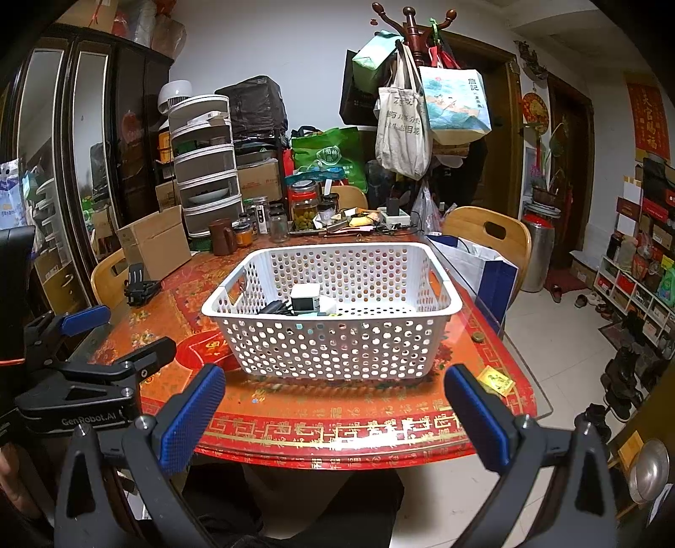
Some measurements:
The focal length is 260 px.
Query: Relative to the camera, is the bench @ (295, 405) nearer than point (478, 240)?
Result: yes
Query: From the camera, how far is the perforated wall @ (338, 342)?
Result: The perforated wall @ (338, 342) sits about 28.1 cm away.
Query: Roughly how much farther back than point (298, 450) is point (282, 505)?
Result: Just about 44.7 cm.
